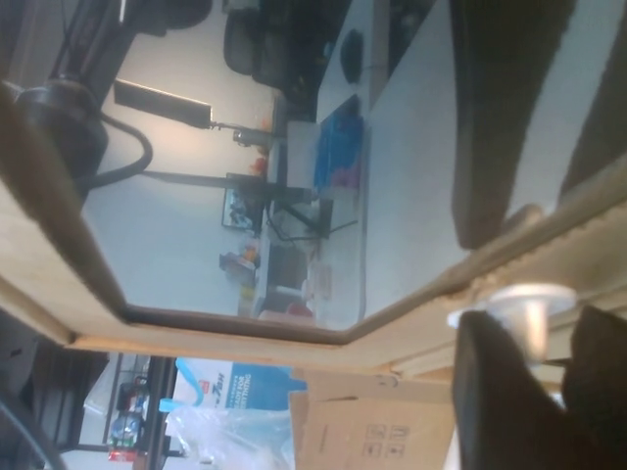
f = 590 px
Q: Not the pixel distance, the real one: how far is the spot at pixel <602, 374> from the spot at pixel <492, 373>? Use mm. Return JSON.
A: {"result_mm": 29}
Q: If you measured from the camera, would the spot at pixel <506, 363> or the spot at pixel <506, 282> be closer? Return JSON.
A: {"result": "spot at pixel <506, 363>"}
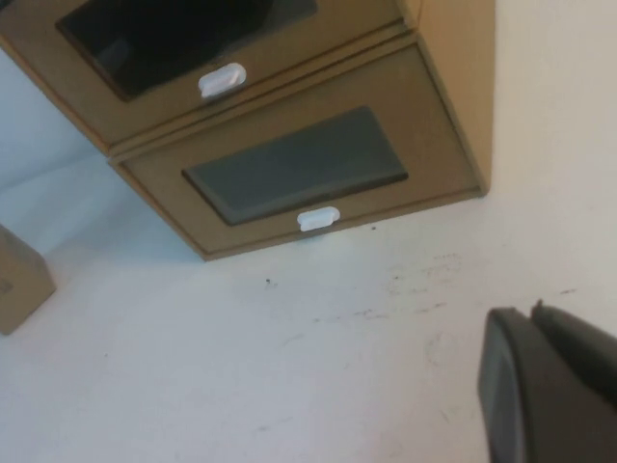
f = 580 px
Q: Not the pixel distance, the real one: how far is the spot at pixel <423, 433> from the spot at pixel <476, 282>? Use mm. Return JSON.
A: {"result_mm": 110}
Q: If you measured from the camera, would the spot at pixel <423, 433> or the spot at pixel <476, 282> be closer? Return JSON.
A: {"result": "spot at pixel <423, 433>"}
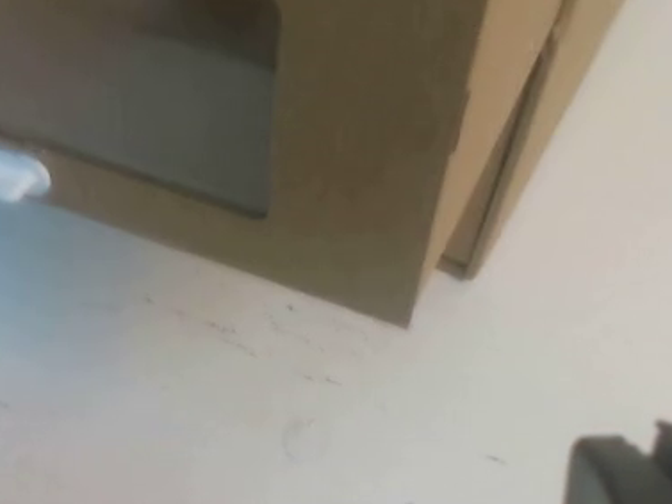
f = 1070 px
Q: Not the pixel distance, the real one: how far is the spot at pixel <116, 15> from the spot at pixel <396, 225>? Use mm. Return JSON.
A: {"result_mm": 88}
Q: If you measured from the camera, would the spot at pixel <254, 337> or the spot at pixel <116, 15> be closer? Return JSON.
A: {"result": "spot at pixel <116, 15>"}
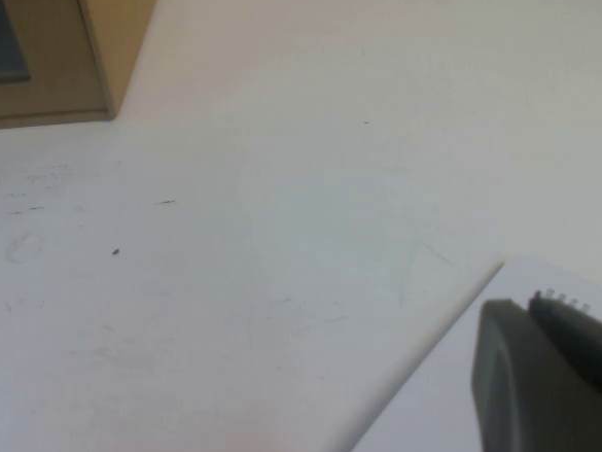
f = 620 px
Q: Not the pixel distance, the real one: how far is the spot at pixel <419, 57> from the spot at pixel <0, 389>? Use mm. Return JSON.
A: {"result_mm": 364}
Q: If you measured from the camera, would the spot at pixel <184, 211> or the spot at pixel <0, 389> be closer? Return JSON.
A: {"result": "spot at pixel <0, 389>"}
